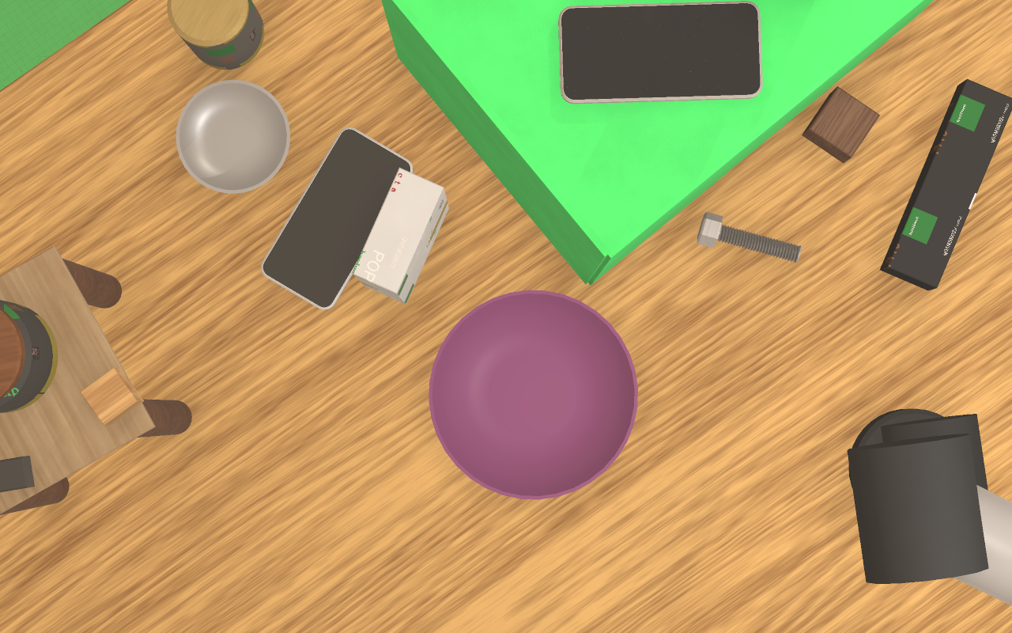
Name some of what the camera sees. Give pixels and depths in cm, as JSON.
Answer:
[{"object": "phone", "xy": [660, 52], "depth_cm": 143.4}, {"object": "box", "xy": [947, 185], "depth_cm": 171.8}]

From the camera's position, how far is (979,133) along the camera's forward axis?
5.645 ft

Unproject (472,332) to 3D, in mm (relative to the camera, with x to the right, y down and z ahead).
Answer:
(-29, 14, 1727)

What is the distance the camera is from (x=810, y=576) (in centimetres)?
174.1

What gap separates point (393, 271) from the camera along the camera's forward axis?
1583 millimetres

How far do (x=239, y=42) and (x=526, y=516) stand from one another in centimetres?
47.0

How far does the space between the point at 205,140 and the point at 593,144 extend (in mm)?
451

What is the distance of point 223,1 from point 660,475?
0.545 meters

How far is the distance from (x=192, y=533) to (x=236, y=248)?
9.79 inches

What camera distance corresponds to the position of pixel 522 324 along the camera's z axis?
173.8 cm

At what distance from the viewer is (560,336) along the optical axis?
174.1 cm

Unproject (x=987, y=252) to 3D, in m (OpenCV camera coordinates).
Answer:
(0.419, -0.056, 1.754)

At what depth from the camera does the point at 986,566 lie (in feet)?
4.144

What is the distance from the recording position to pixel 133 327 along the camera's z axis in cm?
174.8

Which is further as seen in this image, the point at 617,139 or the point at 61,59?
the point at 61,59

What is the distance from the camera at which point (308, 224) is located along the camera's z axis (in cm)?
174.5

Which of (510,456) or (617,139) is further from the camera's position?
(510,456)
